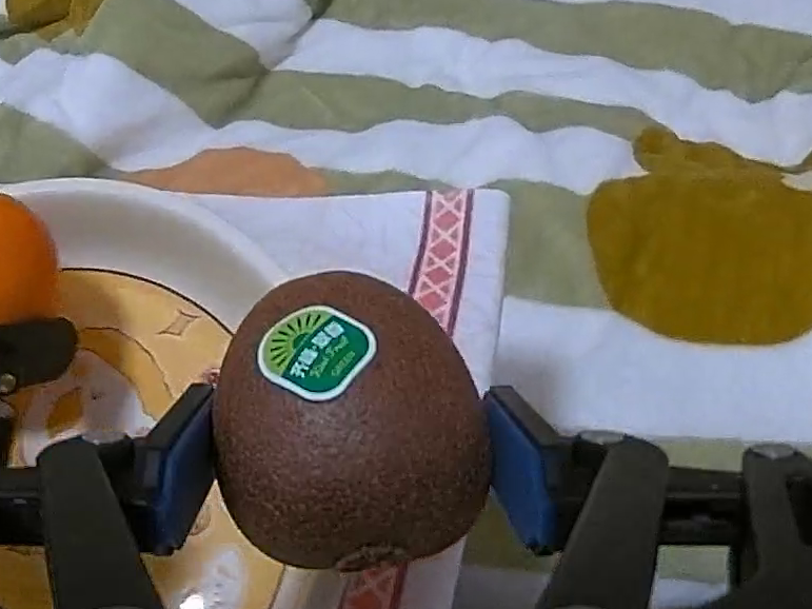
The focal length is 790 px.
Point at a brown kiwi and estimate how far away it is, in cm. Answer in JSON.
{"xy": [352, 458], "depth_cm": 11.3}
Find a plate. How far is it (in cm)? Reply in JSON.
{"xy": [159, 282], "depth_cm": 25.3}
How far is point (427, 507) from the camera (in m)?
0.115
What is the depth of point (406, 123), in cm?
53.0
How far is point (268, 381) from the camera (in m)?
0.121
